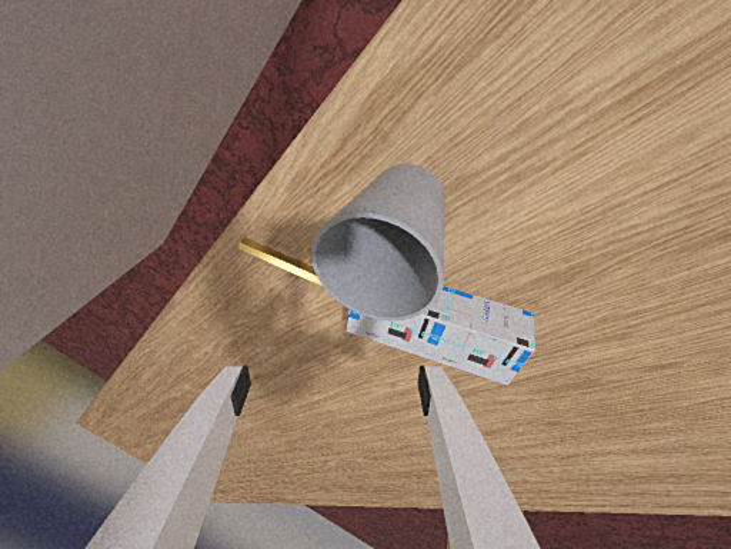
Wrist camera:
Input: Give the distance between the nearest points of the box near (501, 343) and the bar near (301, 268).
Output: approximately 0.018 m
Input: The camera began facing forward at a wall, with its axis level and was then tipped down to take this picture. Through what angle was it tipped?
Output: approximately 45 deg
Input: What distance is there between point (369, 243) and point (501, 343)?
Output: approximately 0.137 m
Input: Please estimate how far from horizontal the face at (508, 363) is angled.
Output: approximately 0 deg
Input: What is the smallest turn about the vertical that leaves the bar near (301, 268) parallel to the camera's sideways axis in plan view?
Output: approximately 16 deg
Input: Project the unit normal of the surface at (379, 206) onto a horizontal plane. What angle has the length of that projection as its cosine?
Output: approximately 7 deg
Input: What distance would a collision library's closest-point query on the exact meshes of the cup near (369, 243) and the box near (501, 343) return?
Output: approximately 0.043 m
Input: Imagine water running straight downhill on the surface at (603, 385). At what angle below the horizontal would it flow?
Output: approximately 0 deg
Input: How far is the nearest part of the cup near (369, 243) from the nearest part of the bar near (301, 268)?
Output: approximately 0.088 m
